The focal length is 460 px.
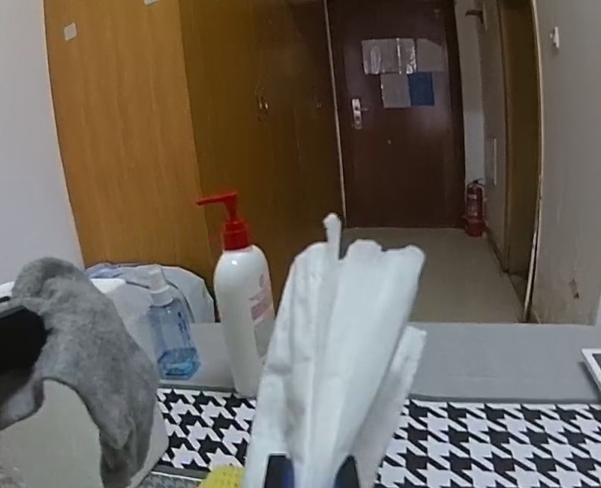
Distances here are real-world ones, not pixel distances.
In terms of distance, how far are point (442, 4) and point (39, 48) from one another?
10.008 feet

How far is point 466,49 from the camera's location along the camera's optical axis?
3.37 m

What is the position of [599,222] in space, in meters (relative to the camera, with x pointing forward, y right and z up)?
(1.191, 0.895, 0.115)

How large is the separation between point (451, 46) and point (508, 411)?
3.67 meters

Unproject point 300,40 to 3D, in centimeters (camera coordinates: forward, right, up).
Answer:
(282.9, -0.6, 136.0)

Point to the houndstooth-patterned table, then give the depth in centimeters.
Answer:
(505, 432), 34.2 centimeters

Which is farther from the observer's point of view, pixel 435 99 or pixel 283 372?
pixel 435 99

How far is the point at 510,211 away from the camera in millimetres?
2606

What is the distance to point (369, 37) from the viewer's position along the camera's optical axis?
3545mm

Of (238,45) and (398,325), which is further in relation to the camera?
(238,45)

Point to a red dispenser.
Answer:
[244, 305]

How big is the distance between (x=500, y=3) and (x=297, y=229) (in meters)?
1.84

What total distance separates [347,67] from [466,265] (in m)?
1.92

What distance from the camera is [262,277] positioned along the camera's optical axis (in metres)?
0.44

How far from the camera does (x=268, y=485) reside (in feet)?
0.30

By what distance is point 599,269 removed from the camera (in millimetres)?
1178

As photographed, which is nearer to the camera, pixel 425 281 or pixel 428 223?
pixel 425 281

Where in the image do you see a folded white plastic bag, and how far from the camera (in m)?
(340, 365), 0.120 m

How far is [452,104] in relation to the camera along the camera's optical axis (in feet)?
11.59

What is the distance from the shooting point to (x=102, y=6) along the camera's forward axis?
4.586 ft
